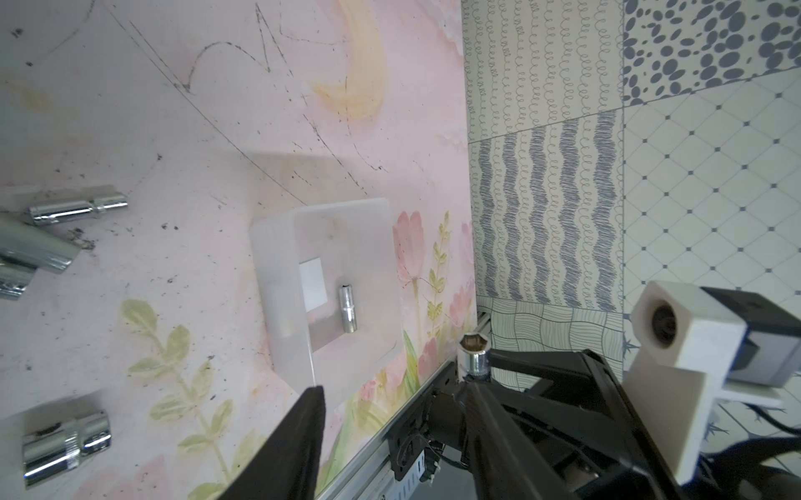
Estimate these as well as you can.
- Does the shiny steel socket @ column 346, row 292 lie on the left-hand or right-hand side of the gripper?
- Left.
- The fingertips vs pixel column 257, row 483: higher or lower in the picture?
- Higher.
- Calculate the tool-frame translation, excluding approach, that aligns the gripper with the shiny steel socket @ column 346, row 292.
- Left 52mm; down 92mm.
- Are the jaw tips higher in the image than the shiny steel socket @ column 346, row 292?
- No.
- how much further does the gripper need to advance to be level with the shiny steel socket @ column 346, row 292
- 184mm.
